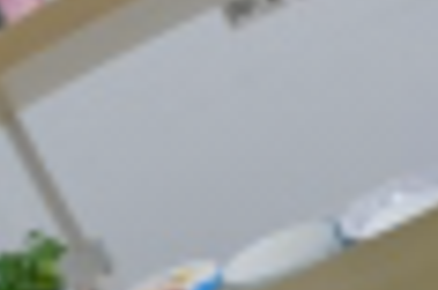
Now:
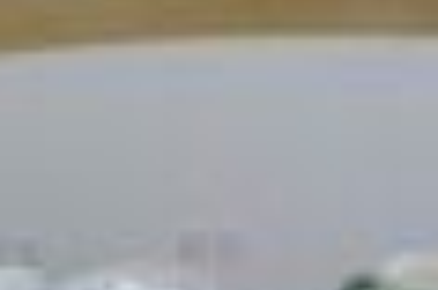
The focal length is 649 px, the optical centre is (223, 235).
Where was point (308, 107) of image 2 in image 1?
[372, 65]
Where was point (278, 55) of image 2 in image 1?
[327, 30]
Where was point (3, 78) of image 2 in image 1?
[89, 153]
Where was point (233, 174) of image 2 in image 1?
[333, 152]
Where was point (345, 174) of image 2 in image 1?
[429, 110]
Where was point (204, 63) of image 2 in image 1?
[265, 64]
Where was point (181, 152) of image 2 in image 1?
[279, 152]
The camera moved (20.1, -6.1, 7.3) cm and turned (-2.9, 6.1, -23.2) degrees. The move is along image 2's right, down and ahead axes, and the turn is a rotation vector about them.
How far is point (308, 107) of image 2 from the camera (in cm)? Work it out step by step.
Same point in image 1: (372, 65)
Lens distortion: too large to triangulate
Depth by eye ≈ 189.4 cm
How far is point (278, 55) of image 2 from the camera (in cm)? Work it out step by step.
Same point in image 1: (327, 30)
Lens distortion: too large to triangulate
Depth by eye ≈ 185.0 cm
